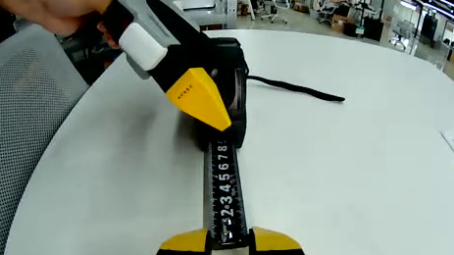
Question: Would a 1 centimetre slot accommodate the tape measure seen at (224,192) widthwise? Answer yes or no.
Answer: No.

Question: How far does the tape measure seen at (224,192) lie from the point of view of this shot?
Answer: 13.7 centimetres.

